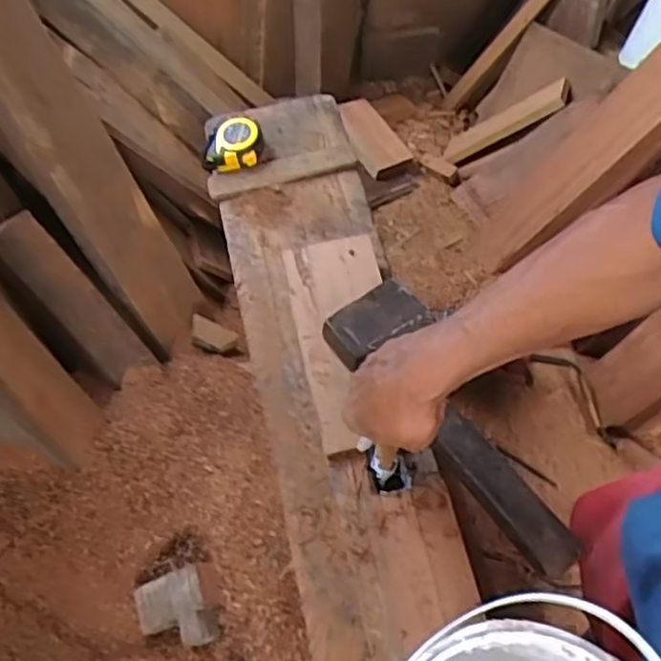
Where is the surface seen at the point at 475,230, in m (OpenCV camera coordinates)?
(0.299, -0.206, 1.428)

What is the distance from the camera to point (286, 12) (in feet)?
4.603

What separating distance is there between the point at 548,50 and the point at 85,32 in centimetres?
90.5

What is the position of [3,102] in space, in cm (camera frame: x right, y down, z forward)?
(-43.6, -30.3, 92.0)

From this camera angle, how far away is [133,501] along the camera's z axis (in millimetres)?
924

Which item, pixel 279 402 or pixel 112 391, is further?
pixel 112 391

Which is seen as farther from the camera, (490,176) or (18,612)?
(490,176)

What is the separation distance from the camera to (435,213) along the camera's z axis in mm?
1443

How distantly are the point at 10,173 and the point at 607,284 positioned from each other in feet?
3.073

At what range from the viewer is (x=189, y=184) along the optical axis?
124.4cm

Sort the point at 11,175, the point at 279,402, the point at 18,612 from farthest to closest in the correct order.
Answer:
1. the point at 11,175
2. the point at 18,612
3. the point at 279,402

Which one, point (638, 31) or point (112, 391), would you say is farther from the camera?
point (638, 31)

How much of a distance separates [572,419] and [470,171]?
0.580 metres

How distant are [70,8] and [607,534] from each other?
1056 millimetres

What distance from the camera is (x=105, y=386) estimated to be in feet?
3.480

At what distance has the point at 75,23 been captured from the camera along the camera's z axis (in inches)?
42.84

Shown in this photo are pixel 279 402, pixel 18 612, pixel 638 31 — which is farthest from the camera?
pixel 638 31

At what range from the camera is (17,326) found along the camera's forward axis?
2.673 ft

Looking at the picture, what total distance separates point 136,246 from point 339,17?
710 mm

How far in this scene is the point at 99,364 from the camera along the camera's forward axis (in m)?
1.051

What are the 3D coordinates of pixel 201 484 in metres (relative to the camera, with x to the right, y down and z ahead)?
(-0.177, 0.210, 0.942)

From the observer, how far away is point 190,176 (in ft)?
4.073

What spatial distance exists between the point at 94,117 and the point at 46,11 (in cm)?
17.5
